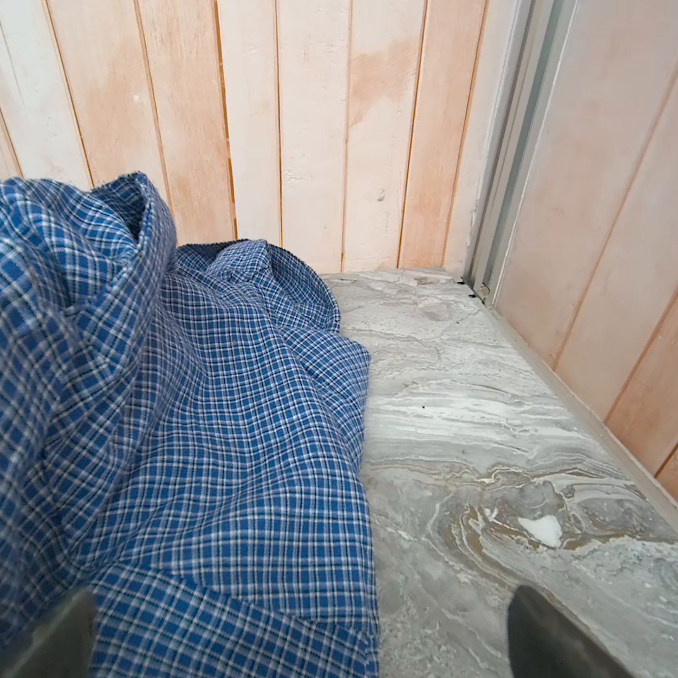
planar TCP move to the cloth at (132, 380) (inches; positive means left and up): [3, 0]
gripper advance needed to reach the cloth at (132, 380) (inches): 4
